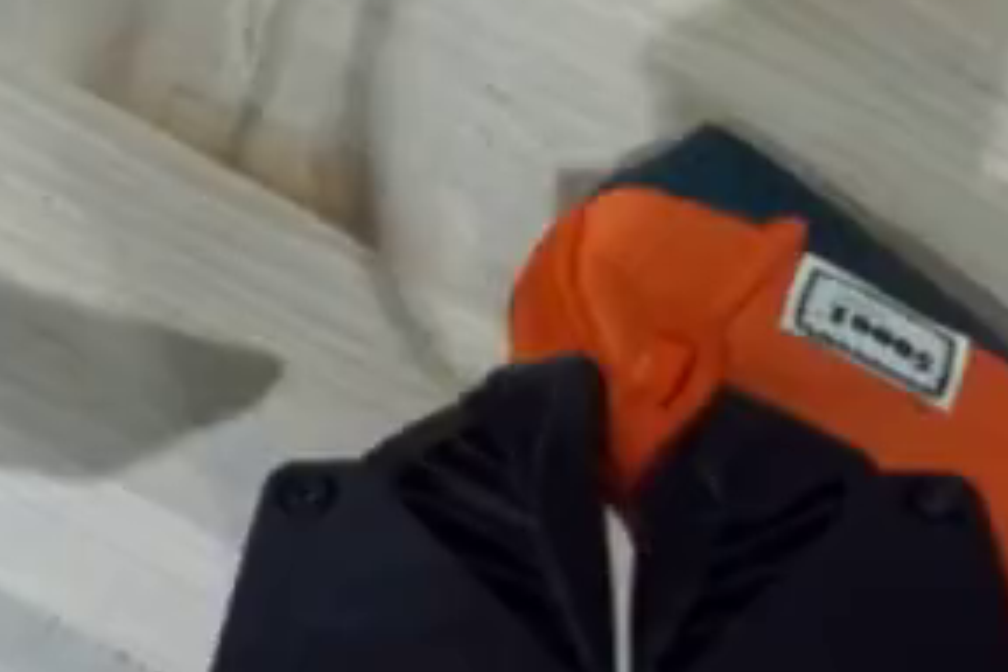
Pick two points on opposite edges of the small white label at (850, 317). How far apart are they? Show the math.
True size ≈ 3.8 cm
Opposite edges: (791, 288), (960, 373)
Size in pixels = sqrt((960 - 791)^2 + (373 - 288)^2) = 189 px
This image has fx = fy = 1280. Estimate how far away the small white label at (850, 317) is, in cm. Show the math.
Depth = focal length * true size / size in pixels = 1280 * 3.8 / 189 = 25.7 cm
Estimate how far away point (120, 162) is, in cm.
30.2
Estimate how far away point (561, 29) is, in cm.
28.2
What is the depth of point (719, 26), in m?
0.278
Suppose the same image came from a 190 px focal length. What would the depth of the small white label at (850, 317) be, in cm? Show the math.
Depth = focal length * true size / size in pixels = 190 * 3.8 / 189 = 3.8 cm
